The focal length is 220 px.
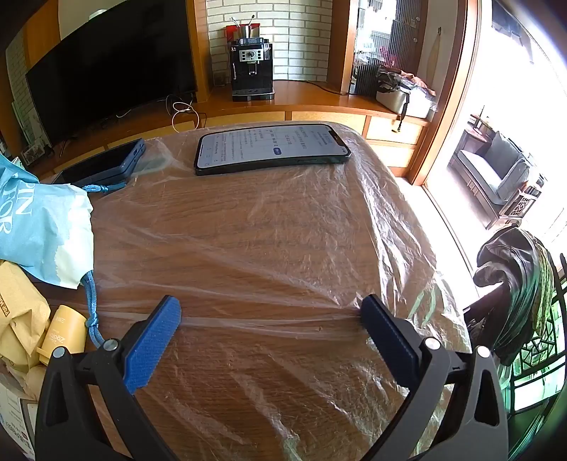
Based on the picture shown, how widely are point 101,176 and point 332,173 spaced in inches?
8.86

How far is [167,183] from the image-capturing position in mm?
169

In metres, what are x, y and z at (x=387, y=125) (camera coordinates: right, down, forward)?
(0.686, -0.685, 1.055)

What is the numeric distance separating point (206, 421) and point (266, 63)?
124.9cm

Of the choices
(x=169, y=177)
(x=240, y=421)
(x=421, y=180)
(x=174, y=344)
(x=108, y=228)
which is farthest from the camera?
(x=421, y=180)

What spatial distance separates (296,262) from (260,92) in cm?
115.6

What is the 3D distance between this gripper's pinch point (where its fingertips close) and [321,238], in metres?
0.05

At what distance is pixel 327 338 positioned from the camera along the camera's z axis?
10.1 centimetres

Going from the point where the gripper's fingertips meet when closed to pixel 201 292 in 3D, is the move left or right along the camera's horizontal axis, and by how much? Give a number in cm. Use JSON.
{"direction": "left", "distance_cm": 4.1}

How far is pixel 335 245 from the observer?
0.13 metres

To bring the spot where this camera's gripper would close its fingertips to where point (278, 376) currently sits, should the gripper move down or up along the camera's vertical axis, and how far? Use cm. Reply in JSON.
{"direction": "down", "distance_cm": 3.0}

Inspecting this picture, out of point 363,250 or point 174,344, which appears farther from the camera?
point 363,250

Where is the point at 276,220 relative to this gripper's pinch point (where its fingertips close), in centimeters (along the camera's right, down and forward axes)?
(0.1, -4.9, 1.6)

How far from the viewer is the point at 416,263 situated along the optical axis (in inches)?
4.93

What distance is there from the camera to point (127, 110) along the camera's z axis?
100.9 centimetres

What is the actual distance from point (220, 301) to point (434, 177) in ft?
5.98

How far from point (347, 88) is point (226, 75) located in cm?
81.5

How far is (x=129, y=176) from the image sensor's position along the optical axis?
0.587 ft

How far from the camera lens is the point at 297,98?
3.313ft

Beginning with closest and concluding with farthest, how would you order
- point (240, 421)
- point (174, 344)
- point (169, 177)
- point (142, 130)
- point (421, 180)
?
point (240, 421) → point (174, 344) → point (169, 177) → point (142, 130) → point (421, 180)

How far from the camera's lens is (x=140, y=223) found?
14.4cm

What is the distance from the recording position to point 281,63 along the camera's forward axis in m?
1.16

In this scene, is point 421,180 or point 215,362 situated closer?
point 215,362

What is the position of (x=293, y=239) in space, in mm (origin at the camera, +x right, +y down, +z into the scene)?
(13, 0, 137)

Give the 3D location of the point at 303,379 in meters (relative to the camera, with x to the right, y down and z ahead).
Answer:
(0.015, 0.068, 0.090)

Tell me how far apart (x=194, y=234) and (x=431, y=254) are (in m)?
0.17

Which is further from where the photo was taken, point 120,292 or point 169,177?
point 169,177
